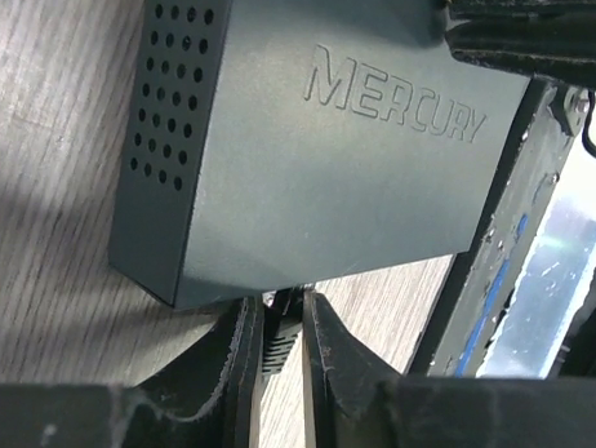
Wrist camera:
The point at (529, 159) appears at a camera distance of 33.0 centimeters.
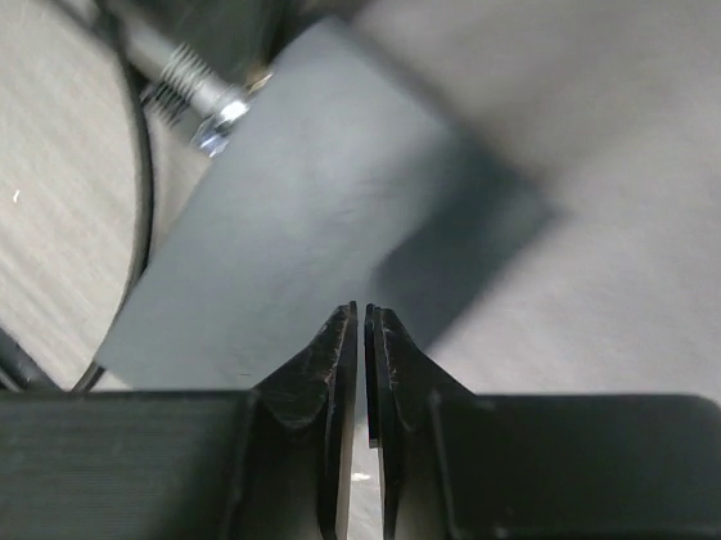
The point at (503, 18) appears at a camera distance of 15.9 centimeters.
